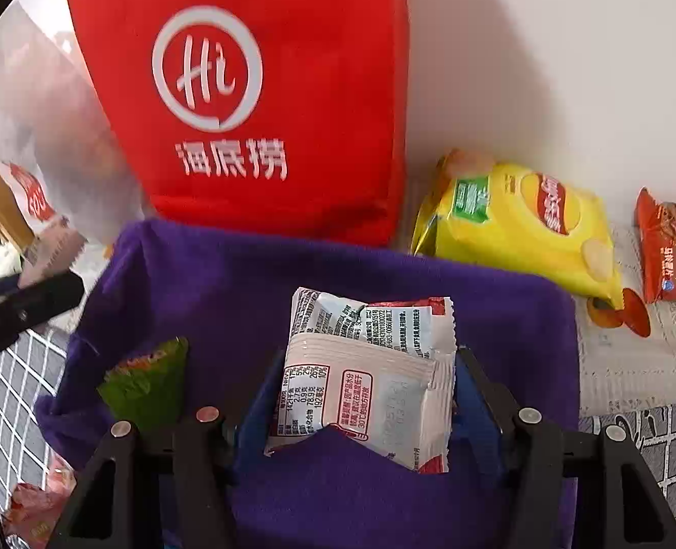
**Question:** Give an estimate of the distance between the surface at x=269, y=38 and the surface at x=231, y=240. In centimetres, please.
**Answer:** 14.4 cm.

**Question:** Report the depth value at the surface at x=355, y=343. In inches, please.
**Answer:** 4.0 in.

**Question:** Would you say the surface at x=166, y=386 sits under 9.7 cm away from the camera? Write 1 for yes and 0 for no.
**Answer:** 0

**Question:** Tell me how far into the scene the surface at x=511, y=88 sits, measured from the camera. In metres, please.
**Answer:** 0.200 m.

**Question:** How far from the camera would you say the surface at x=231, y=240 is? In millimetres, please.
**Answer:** 225 mm.

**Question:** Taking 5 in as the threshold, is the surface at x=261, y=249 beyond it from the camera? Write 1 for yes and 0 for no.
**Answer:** 1

